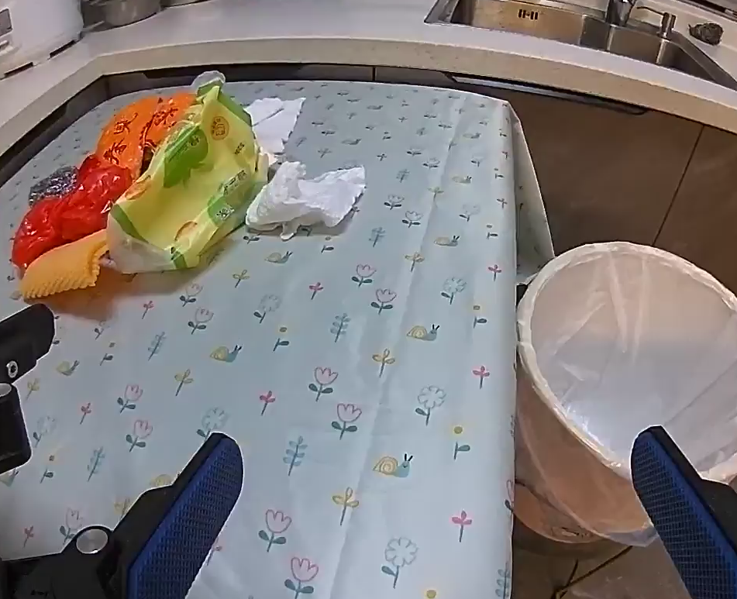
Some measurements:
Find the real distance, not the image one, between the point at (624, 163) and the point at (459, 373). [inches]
Just about 21.7in.
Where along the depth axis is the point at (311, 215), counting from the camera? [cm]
Somewhere near 39.6cm.
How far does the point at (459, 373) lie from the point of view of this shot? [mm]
Somewhere near 300mm.
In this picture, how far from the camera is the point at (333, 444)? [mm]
The depth is 271mm.
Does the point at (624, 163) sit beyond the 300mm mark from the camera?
Yes.
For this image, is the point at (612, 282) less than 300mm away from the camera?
No.
